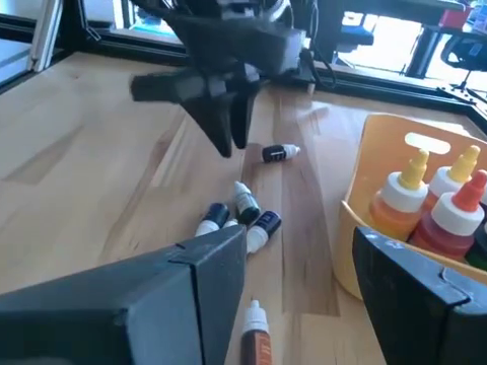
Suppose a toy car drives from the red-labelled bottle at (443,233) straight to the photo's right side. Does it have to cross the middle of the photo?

No.

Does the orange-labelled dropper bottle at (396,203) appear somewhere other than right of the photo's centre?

No.

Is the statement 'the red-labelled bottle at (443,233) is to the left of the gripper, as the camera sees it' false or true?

False.

